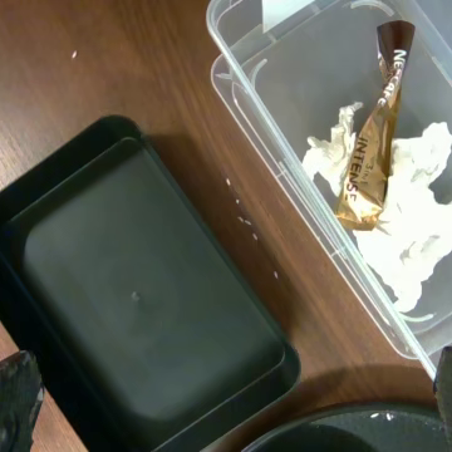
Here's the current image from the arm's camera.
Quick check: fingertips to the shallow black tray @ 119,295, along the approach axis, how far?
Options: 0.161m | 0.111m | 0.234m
0.234m
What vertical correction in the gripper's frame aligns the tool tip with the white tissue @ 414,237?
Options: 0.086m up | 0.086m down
0.086m down
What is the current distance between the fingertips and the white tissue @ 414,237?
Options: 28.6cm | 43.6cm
28.6cm
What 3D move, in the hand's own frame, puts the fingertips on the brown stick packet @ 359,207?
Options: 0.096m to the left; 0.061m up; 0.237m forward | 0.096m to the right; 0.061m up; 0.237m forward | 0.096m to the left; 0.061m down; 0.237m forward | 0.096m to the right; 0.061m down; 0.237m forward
0.096m to the right; 0.061m down; 0.237m forward
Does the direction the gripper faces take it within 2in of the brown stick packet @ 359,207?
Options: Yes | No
No
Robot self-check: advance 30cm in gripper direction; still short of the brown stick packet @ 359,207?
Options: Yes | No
No
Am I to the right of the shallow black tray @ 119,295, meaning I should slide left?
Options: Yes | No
Yes
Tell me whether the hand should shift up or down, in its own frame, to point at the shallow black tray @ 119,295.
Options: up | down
down
